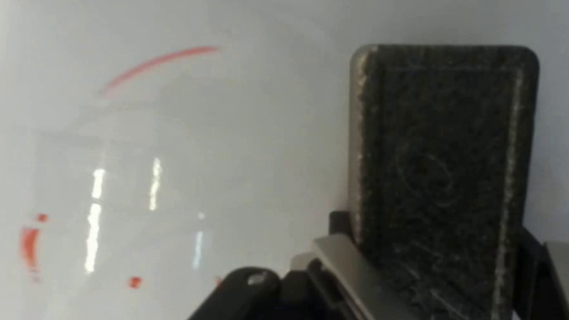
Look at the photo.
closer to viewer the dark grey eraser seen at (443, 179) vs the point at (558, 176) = the dark grey eraser seen at (443, 179)
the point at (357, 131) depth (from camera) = 12.7 centimeters
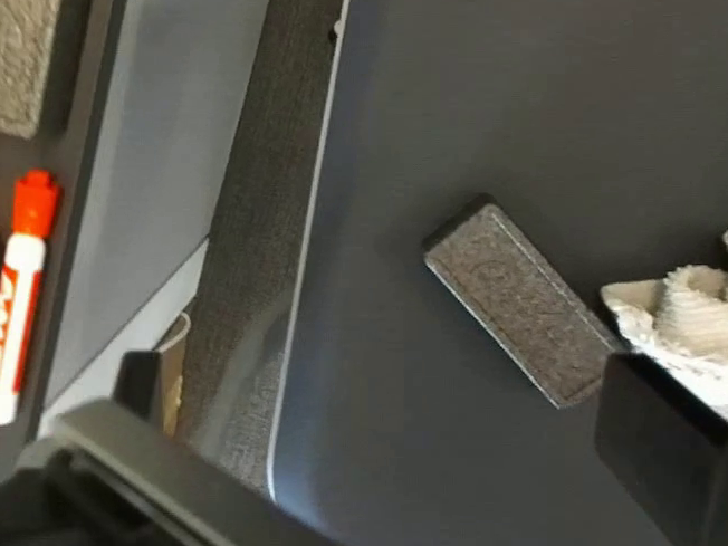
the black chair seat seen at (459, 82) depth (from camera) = 48.6 centimeters
